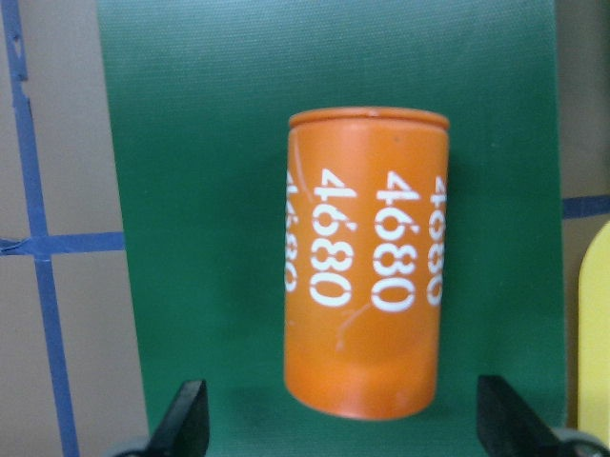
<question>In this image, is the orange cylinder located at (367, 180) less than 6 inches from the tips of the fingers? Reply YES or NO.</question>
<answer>YES</answer>
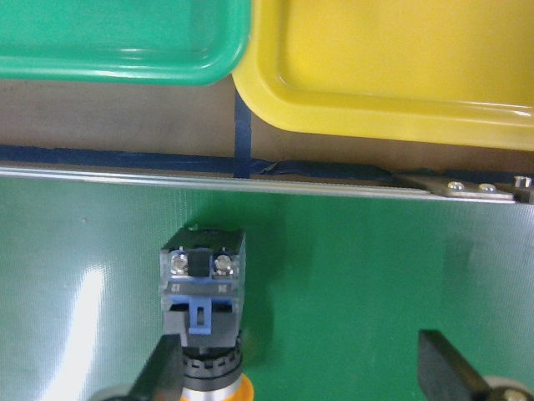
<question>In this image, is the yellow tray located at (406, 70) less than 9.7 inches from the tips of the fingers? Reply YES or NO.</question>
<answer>YES</answer>
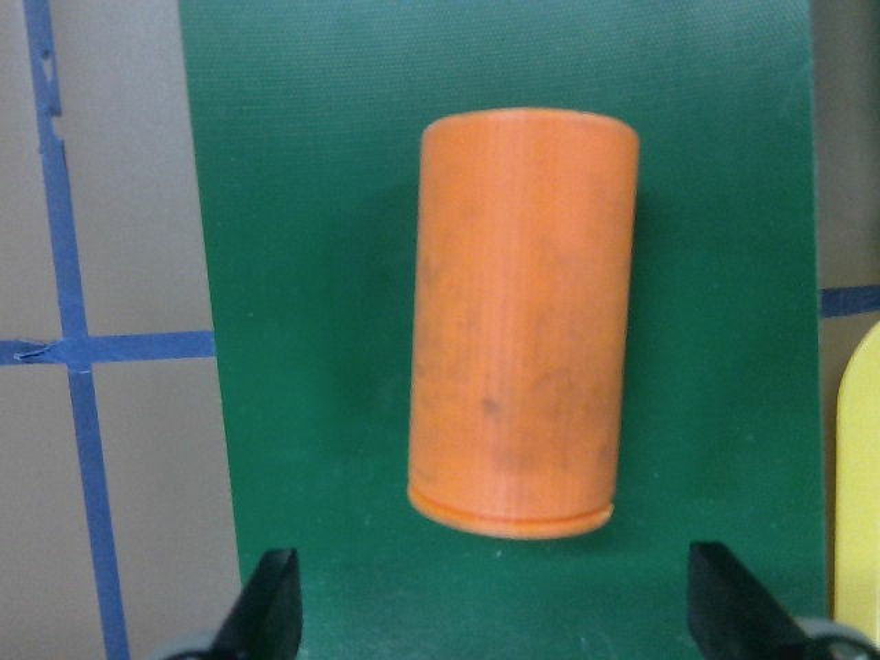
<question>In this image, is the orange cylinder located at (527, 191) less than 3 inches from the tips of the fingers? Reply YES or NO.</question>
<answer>NO</answer>
